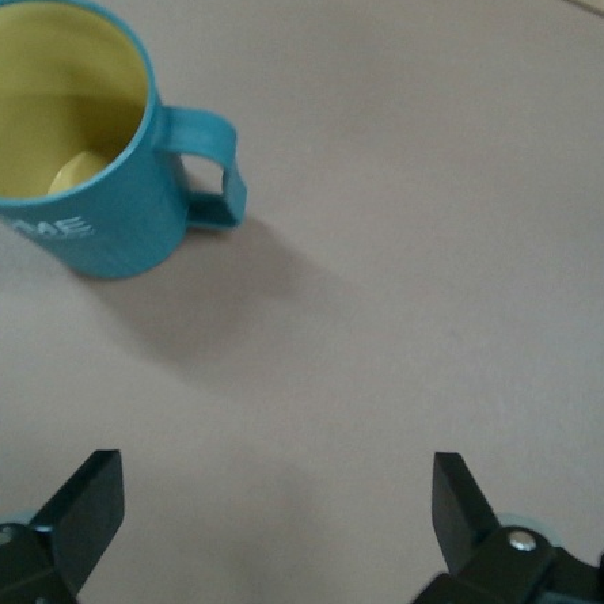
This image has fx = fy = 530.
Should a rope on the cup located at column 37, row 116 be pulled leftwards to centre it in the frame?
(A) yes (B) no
(B) no
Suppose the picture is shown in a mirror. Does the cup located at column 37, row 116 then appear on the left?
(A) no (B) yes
(A) no
